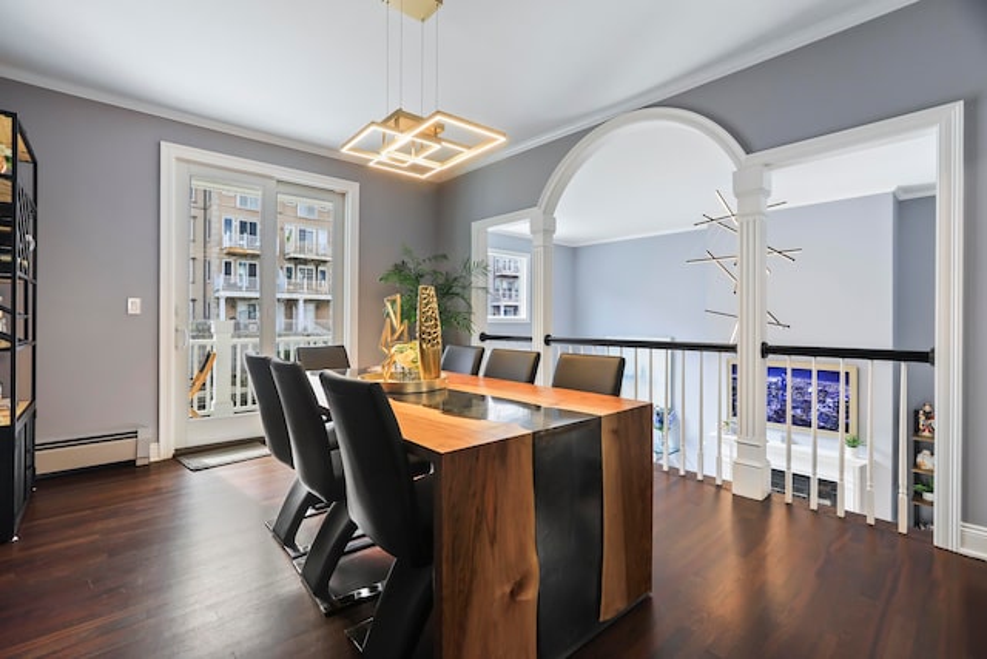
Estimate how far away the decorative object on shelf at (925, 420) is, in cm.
459.0
